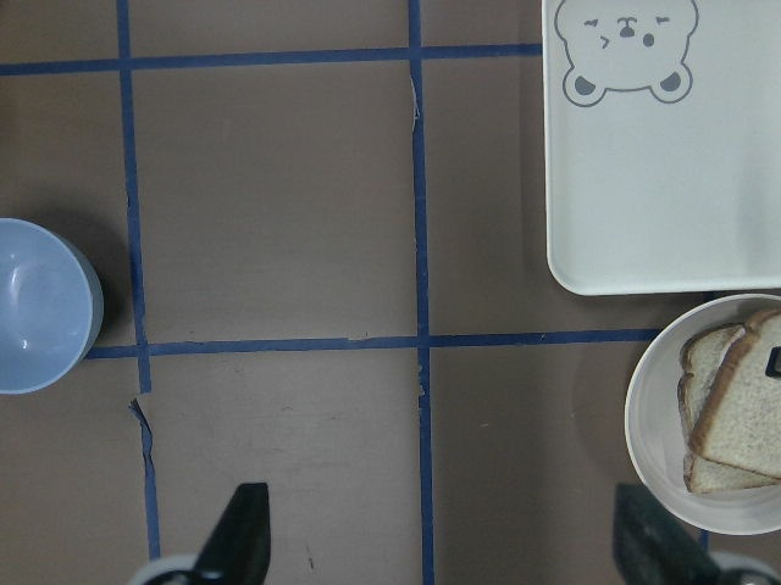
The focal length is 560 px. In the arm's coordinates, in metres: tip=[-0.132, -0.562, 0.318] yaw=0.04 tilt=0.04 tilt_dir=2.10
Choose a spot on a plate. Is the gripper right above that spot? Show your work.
Plate: pixel (652, 419)
Going straight down, the gripper lands at: (416, 335)
Error right in the picture: about 0.199 m
Error up in the picture: about -0.072 m
Picture right, in the arm's axes = (cos(yaw), sin(yaw)) = (cos(0.04), sin(0.04)) = (0.999, 0.040)
Picture up, in the arm's axes = (-sin(yaw), cos(yaw)) = (-0.040, 0.999)
Move = error right * picture right + error up * picture up = 0.199 * (0.999, 0.040) + (-0.072) * (-0.040, 0.999) = (0.202, -0.064) m
New position = tip + move = (-0.132, -0.562) + (0.202, -0.064) = (0.070, -0.626) m
Distance to move = sqrt(0.202^2 + (-0.064)^2) = 0.212 m
Lined up (within 0.02 m)? 0.212 >= 0.02, so no
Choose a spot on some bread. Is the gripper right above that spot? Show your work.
Bread: pixel (736, 433)
Going straight down, the gripper lands at: (416, 335)
Error right in the picture: about 0.258 m
Error up in the picture: about -0.077 m
Picture right, in the arm's axes = (cos(yaw), sin(yaw)) = (cos(0.04), sin(0.04)) = (0.999, 0.040)
Picture up, in the arm's axes = (-sin(yaw), cos(yaw)) = (-0.040, 0.999)
Move = error right * picture right + error up * picture up = 0.258 * (0.999, 0.040) + (-0.077) * (-0.040, 0.999) = (0.261, -0.067) m
New position = tip + move = (-0.132, -0.562) + (0.261, -0.067) = (0.129, -0.629) m
Distance to move = sqrt(0.261^2 + (-0.067)^2) = 0.269 m
Lined up (within 0.02 m)? 0.269 >= 0.02, so no
